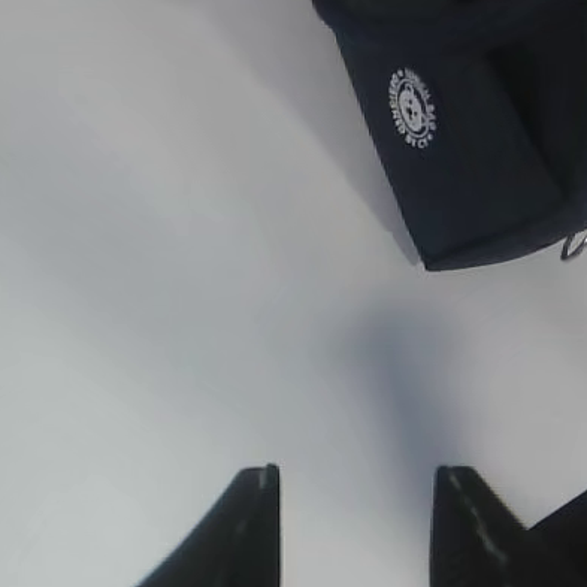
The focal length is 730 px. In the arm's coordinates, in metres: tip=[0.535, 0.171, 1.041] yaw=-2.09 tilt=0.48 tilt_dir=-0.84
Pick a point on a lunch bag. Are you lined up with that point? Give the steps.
Lunch bag: pixel (539, 127)
Going straight down, the gripper lands at: (275, 439)
Error right in the picture: about 0.083 m
Error up in the picture: about 0.117 m
Picture right, in the arm's axes = (cos(yaw), sin(yaw)) = (cos(-2.09), sin(-2.09)) = (-0.496, -0.868)
Picture up, in the arm's axes = (-sin(yaw), cos(yaw)) = (0.868, -0.496)
Move = error right * picture right + error up * picture up = 0.083 * (-0.496, -0.868) + 0.117 * (0.868, -0.496) = (0.060, -0.130) m
New position = tip + move = (0.535, 0.171) + (0.060, -0.130) = (0.595, 0.041) m
Length of the move = sqrt(0.060^2 + (-0.130)^2) = 0.143 m
Lined up (within 0.02 m)? 0.143 >= 0.02, so no
